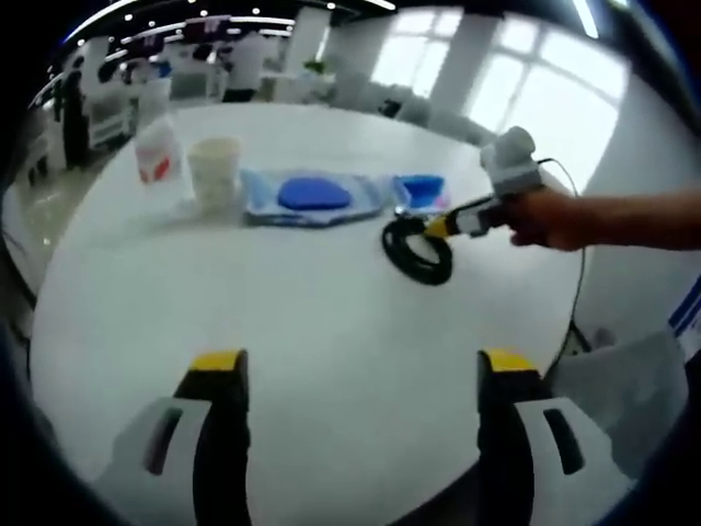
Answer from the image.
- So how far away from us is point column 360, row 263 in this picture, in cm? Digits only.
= 26.6
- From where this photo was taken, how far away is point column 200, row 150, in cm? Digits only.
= 20.0
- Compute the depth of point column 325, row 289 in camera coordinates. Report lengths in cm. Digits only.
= 22.7
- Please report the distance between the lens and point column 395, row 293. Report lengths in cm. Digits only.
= 25.0
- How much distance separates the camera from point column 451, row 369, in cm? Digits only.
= 19.7
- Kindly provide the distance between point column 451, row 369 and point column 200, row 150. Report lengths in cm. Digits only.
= 35.9
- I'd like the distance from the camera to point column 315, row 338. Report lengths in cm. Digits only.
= 18.7
